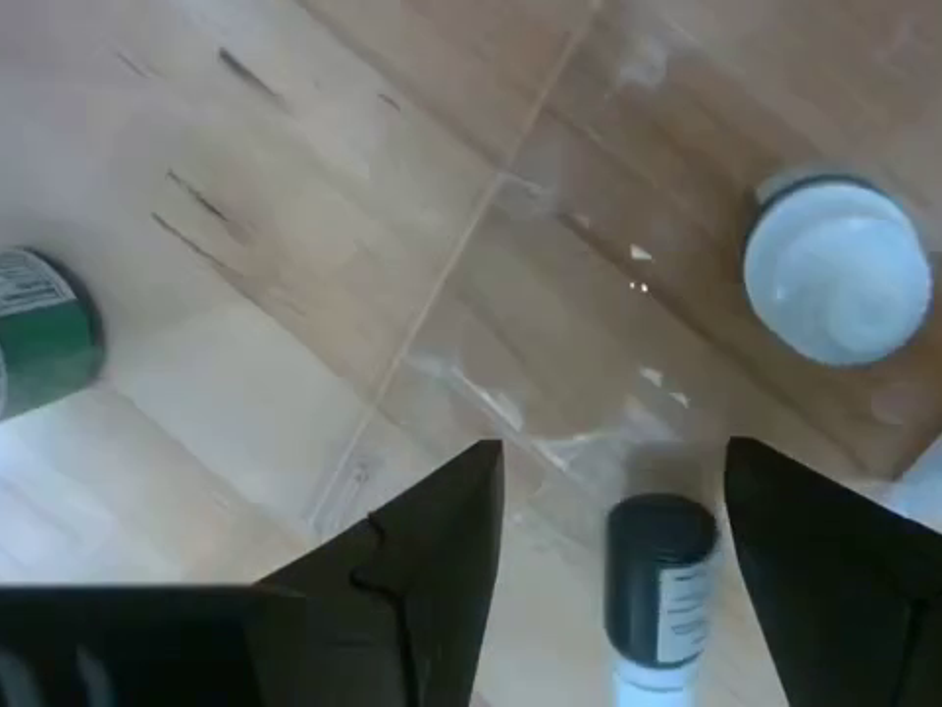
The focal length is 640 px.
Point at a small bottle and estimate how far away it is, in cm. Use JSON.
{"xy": [14, 321], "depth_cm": 12.4}
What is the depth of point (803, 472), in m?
0.090
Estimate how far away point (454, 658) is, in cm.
7.7
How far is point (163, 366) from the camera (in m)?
0.142
